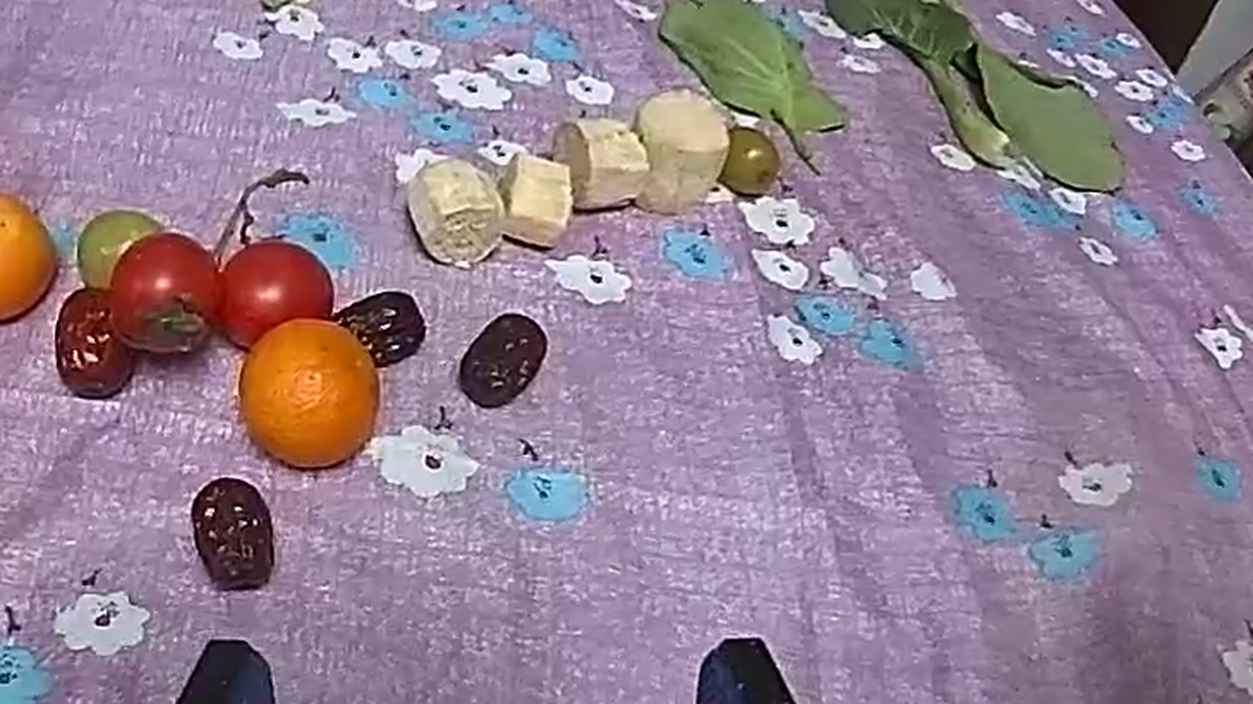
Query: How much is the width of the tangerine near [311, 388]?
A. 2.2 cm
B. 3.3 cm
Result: B. 3.3 cm
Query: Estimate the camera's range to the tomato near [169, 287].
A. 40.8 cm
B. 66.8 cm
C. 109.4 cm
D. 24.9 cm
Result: D. 24.9 cm
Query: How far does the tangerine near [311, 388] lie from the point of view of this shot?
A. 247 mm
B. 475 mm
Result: A. 247 mm
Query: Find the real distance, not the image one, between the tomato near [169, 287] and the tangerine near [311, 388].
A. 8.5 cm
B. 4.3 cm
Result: B. 4.3 cm
